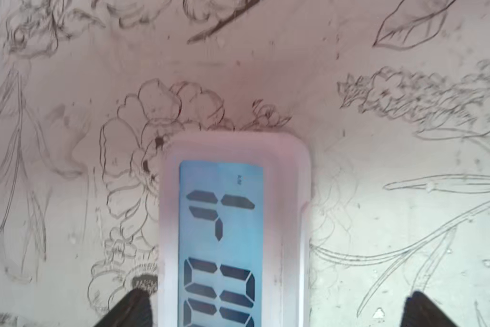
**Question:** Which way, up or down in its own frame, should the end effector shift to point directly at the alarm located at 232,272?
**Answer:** down

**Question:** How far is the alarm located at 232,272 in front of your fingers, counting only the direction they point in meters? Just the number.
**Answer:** 0.048

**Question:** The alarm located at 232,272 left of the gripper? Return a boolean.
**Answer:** true

